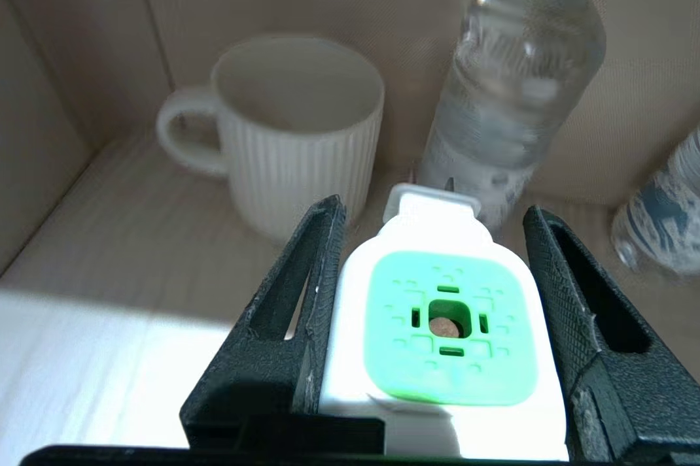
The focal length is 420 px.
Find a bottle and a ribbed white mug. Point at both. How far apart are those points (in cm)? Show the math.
Bottle: at (532, 45), depth ≈ 18.0 cm
Ribbed white mug: at (294, 95), depth ≈ 26.8 cm
Difference across the image ≈ 12.4 cm
Depth difference = 26.8 − 18.0 = 8.8 cm
Straight-line distance = √(difference across the image² + depth difference²) = √(12.4² + 8.8²) = 15.2 cm
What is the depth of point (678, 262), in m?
0.29
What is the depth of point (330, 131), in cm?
25.9
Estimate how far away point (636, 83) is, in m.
0.26
